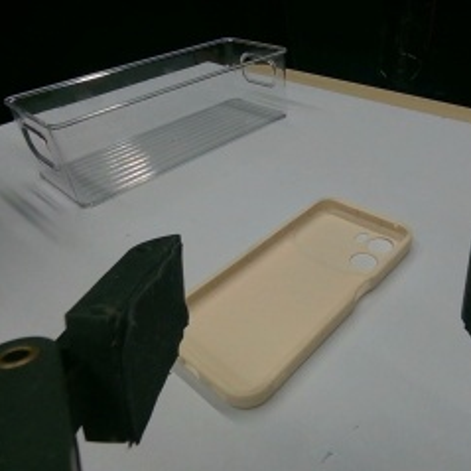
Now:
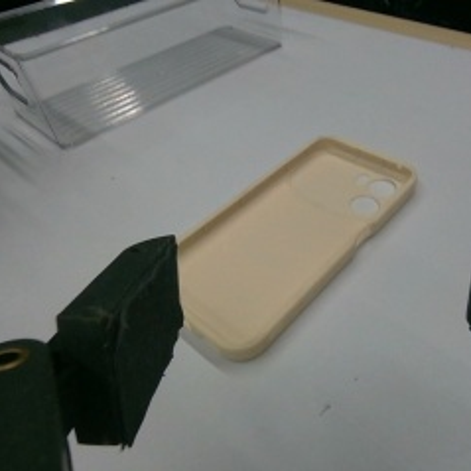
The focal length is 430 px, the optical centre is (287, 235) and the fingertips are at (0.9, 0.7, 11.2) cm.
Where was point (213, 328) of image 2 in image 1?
[220, 376]
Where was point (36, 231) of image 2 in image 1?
[53, 279]
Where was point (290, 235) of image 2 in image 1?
[294, 289]
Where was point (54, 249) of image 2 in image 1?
[70, 299]
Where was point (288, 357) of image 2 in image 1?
[292, 405]
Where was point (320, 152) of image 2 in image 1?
[322, 212]
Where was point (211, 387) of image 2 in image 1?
[217, 433]
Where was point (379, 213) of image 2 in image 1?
[377, 269]
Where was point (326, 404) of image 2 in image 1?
[327, 452]
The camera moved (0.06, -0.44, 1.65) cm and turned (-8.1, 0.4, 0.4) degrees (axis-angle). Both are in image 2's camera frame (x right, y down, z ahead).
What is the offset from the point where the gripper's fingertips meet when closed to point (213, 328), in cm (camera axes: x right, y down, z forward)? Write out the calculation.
Same point in image 1: (220, 376)
Lens distortion: small
With the camera's turn undone = (220, 376) rotated by (8.1, -0.4, -0.4) degrees = (220, 312)
Parallax in y = 312 - 328 = -16 px
Pixels from centre = 312 - 235 = 77 px
Depth = (focal length * move down - pixels from centre * move ahead) / parallax = (430 * (-0.44) - 77 * 1.65) / (-16) = (-189.2 - 127.05) / (-16) = -316.25 / (-16) = 19.8 cm
Right of the camera = (x - centre x) * depth / focal length = (213 - 287) * 19.8 / 430 = -3.4 cm
Down from the camera = (y - centre y) * depth / focal length = (328 - 235) * 19.8 / 430 = 4.3 cm
Offset = (right, down, depth) - fingertips = (-3.4, 4.3, 19.8) - (0.9, 0.7, 11.2) = (-4.3, 3.6, 8.6) cm
Between the fingers? no
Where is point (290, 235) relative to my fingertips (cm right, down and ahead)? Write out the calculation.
Same point in image 1: (294, 289)
Lens distortion: small
With the camera's turn undone = (294, 289) rotated by (8.1, -0.4, -0.4) degrees = (291, 228)
Parallax in y = 228 - 235 = -7 px, too small to triangulate
Depth: about 25.0 cm
Right of the camera = (x - centre x) * depth / focal length = (290 - 287) * 25.0 / 430 = 0.2 cm
Down from the camera = (y - centre y) * depth / focal length = (235 - 235) * 25.0 / 430 = 0.0 cm
Offset = (right, down, depth) - fingertips = (0.2, 0.0, 25.0) - (0.9, 0.7, 11.2) = (-0.7, -0.7, 13.8) cm
Between the fingers? no
